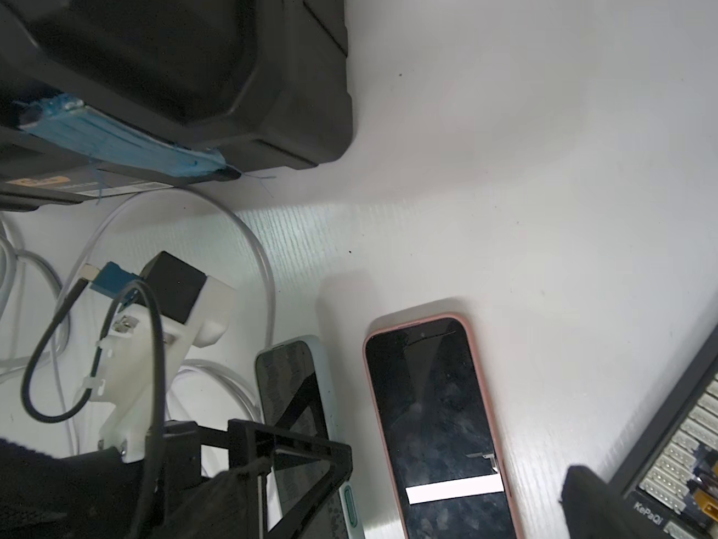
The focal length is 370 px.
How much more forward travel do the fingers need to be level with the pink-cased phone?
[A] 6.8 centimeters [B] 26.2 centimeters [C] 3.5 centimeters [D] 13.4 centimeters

[D] 13.4 centimeters

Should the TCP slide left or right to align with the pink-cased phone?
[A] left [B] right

[B] right

